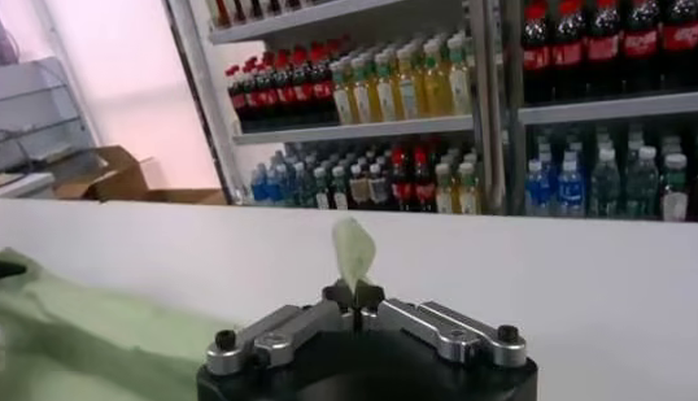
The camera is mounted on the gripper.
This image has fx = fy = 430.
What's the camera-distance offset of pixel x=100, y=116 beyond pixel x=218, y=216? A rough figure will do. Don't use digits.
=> two hundred twenty-four centimetres
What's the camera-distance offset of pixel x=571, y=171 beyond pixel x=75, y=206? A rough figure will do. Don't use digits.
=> eighteen centimetres
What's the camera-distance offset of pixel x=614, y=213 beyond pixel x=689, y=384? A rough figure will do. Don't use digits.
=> eighty-three centimetres
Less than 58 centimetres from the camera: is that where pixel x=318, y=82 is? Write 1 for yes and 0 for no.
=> 0
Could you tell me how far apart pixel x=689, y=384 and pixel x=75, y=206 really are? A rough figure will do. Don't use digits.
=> one hundred four centimetres
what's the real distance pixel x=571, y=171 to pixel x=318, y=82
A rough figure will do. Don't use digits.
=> seventy-six centimetres
